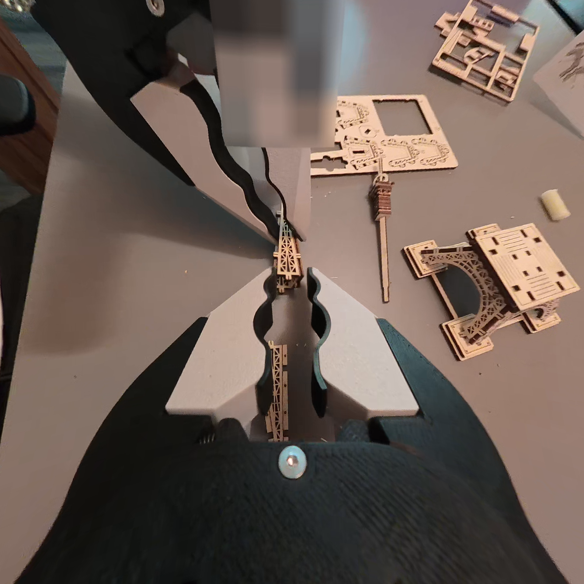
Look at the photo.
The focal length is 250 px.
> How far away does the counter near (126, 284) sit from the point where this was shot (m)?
Maybe 0.153 m.
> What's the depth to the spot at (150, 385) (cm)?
Maybe 6.9 cm.
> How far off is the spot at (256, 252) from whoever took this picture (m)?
It's roughly 0.169 m from the lens.
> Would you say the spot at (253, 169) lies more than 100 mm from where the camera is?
Yes.
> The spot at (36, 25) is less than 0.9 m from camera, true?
No.
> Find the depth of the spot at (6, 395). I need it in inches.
It's about 6.3 in away.
